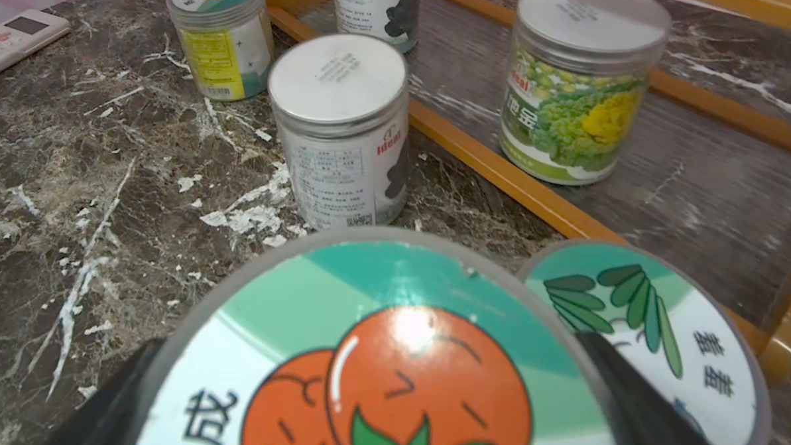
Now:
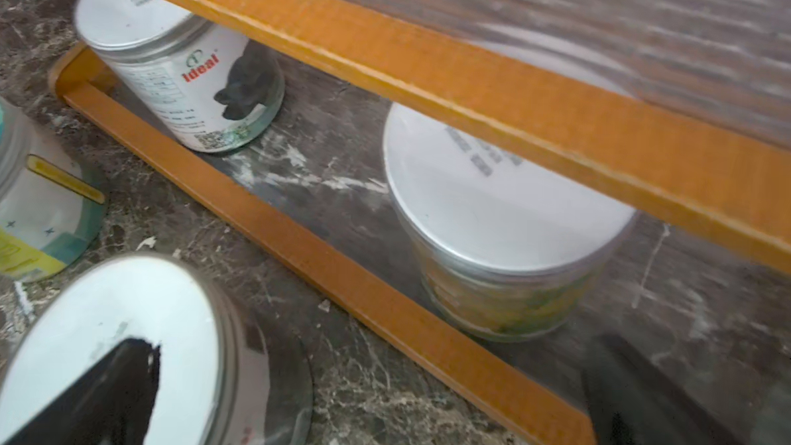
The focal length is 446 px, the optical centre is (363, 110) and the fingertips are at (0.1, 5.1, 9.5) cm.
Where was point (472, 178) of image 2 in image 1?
[568, 20]
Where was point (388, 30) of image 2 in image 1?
out of view
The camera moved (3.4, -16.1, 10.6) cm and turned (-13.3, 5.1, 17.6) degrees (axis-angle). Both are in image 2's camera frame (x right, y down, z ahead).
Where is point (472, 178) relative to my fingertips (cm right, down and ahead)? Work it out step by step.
In image 1: (568, 20)
Lens distortion: small
With the camera's turn undone = (568, 20) rotated by (13.3, -5.1, -17.6) degrees = (484, -146)
Disparity in y = -146 - 178 = -324 px
Pixels from centre = -146 - 110 = -256 px
Depth = (focal length * move down - pixels from centre * move ahead) / disparity = (446 * (-16.1) - (-256) * 10.6) / (-324) = (-7180.6 - (-2713.6)) / (-324) = -4467 / (-324) = 13.8 cm
Right of the camera: about 3.4 cm
Down from the camera: about 1.9 cm
Offset = (right, down, depth) - fingertips = (3.4, 1.9, 13.8) - (0.1, 5.1, 9.5) = (3.3, -3.2, 4.3) cm
Between the fingers? no
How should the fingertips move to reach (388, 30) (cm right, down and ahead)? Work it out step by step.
In image 1: out of view, so can't triangulate
Depth by eye: about 12.8 cm
Right of the camera = (x - centre x) * depth / focal length = (388 - 363) * 12.8 / 446 = 0.7 cm
Down from the camera = (y - centre y) * depth / focal length = (30 - 110) * 12.8 / 446 = -2.3 cm
Offset = (right, down, depth) - fingertips = (0.7, -2.3, 12.8) - (0.1, 5.1, 9.5) = (0.6, -7.4, 3.3) cm
Between the fingers? no
